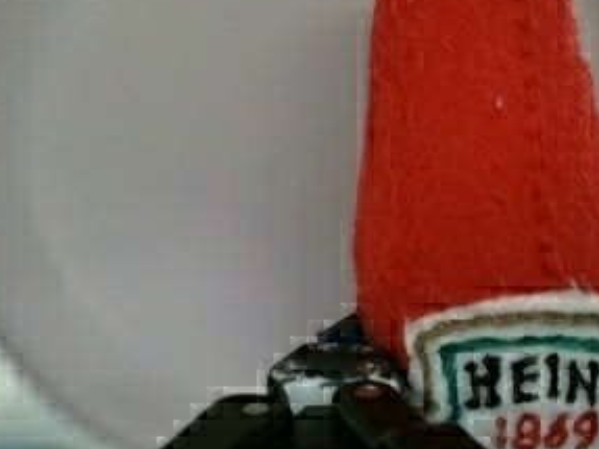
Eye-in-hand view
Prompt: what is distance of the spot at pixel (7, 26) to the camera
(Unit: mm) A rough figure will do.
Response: 221 mm

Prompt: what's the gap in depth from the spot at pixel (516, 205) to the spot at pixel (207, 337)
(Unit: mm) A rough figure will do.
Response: 99 mm

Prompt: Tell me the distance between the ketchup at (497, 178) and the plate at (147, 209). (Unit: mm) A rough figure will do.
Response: 133 mm

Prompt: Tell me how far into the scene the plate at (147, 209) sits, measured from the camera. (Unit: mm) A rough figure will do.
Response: 222 mm

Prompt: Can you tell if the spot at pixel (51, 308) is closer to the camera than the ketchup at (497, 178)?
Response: Nope

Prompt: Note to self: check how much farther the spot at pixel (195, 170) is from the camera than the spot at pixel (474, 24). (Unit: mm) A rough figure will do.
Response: 83 mm

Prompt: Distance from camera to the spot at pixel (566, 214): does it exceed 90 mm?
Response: Yep

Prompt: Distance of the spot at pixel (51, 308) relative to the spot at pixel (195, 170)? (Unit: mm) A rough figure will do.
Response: 65 mm

